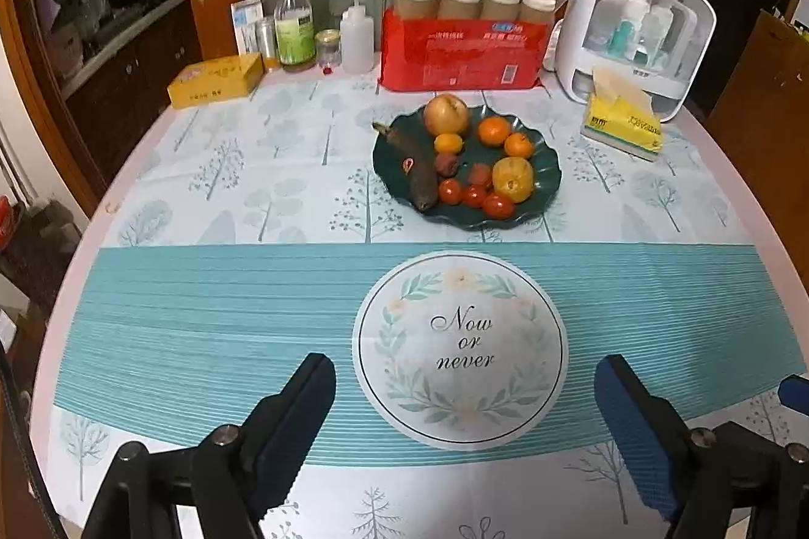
I need to know which is nearer the camera, the yellow fruit at (511, 171) or the yellow box at (223, 78).
Answer:
The yellow fruit
Checking: how far is the yellow tissue pack at (620, 116) from my camera right now?
Answer:
20.9 inches
How wide does the yellow fruit at (511, 171) measure?
Answer:
1.9 inches
Measure the yellow box at (223, 78) to the yellow tissue pack at (620, 116), straight line.
Answer:
27.0 inches
